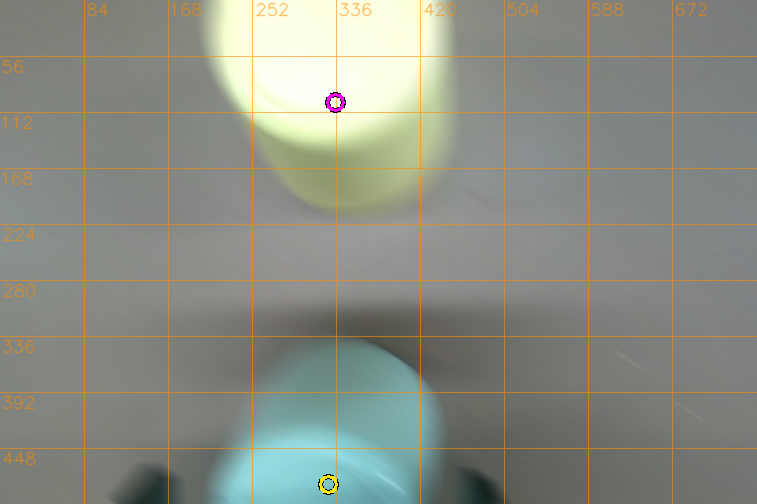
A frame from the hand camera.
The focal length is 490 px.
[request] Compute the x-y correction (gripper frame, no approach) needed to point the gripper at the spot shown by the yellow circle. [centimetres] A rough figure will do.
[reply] right: 0 cm and up: 2 cm
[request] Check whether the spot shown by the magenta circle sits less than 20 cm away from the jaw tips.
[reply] yes
